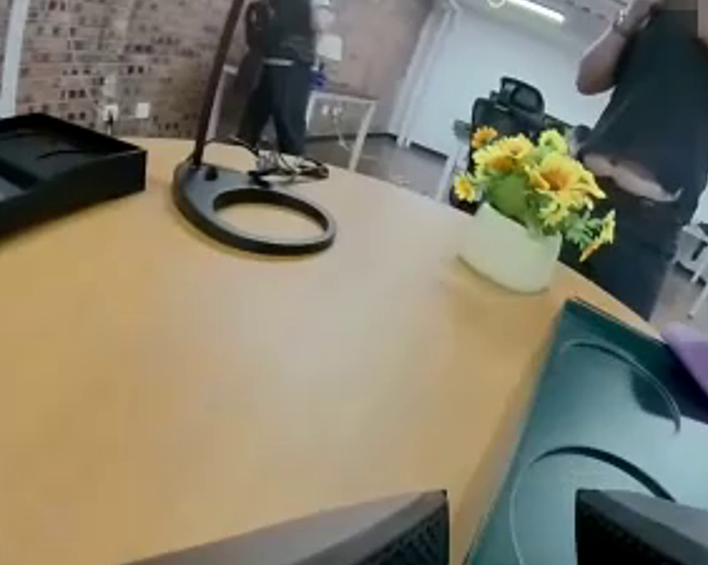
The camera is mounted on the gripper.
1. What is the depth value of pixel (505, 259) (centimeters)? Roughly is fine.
That's 42 cm.
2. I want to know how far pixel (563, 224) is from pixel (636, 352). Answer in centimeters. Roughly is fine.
approx 20 cm
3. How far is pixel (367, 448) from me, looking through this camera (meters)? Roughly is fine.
Estimated at 0.21 m.
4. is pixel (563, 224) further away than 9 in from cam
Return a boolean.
True
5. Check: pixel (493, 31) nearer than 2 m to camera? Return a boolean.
False
